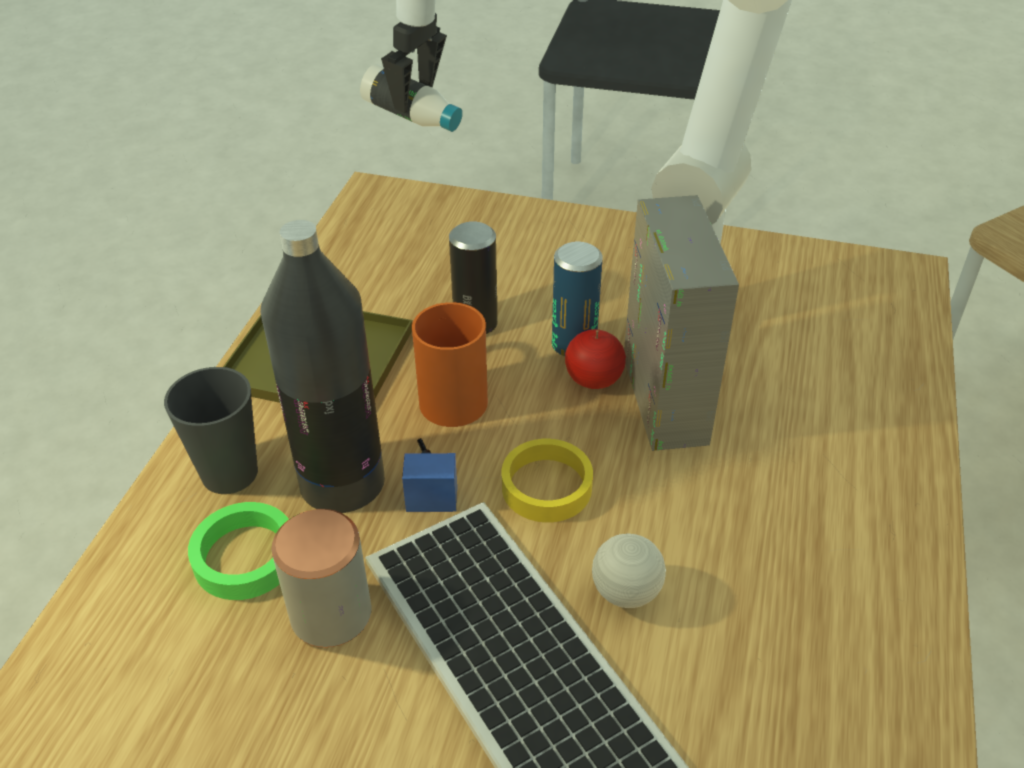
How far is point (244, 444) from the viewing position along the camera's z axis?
102.1cm

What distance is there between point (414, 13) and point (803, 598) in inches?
29.14

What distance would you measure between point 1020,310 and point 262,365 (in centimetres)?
190.6

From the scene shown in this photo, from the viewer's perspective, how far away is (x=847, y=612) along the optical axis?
95.0cm

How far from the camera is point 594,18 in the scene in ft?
8.184

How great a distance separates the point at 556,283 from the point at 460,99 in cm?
215.9

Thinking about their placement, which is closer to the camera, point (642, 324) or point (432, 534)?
point (432, 534)

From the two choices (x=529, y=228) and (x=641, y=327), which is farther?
(x=529, y=228)

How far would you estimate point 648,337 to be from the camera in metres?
1.065

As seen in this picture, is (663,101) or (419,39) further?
(663,101)

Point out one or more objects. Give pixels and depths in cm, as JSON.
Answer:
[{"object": "can", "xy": [475, 269], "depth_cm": 116.1}]

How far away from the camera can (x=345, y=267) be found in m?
1.337

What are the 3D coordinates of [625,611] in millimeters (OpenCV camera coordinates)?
(104, 209, 952)

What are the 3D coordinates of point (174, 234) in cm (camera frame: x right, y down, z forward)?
(-86.1, -38.1, 264.4)

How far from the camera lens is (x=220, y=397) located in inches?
41.36

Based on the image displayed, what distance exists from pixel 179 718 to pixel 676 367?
1.812 feet

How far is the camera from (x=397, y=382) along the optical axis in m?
1.178

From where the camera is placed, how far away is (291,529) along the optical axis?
34.79 inches
